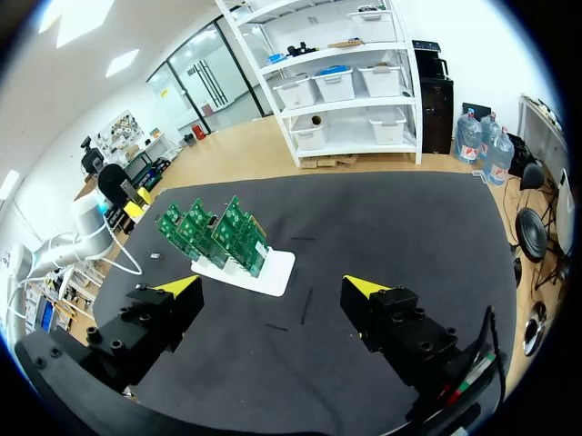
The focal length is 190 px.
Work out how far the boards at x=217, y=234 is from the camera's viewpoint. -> 21.4cm
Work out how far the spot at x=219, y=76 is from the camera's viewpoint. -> 291.8cm
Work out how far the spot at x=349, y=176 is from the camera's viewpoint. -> 39.9cm
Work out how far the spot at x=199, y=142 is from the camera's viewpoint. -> 400.5cm
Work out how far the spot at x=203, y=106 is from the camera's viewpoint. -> 361.0cm
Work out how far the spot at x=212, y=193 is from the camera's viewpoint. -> 57.2cm
